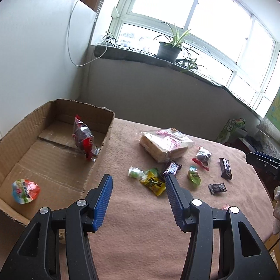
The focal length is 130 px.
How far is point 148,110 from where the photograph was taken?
83.0cm

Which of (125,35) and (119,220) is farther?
(125,35)

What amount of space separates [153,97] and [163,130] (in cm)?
49.6

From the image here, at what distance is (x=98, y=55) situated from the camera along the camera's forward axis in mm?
589

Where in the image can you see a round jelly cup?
(25, 191)

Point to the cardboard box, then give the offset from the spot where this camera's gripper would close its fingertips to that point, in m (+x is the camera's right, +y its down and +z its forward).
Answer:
(59,168), offset (-0.140, 0.012, 0.068)

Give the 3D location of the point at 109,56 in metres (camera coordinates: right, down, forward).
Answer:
(-0.166, -0.459, 0.610)

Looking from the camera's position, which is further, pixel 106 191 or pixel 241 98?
pixel 241 98

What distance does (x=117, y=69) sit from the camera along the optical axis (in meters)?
0.66

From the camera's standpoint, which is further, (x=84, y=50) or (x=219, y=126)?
(x=219, y=126)

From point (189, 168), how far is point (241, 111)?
96.4 cm

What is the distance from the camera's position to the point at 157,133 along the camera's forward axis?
12.58 inches

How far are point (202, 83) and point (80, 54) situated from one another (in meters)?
0.73

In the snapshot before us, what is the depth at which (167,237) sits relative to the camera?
162 mm

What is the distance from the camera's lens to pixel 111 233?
0.487 ft

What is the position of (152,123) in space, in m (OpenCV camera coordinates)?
(0.086, -0.111, 0.895)

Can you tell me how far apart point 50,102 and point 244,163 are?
69.0cm

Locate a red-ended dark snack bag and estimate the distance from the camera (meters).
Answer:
(82, 138), 0.212 meters

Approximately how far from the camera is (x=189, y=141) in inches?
12.36

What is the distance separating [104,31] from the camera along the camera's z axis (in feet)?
2.24
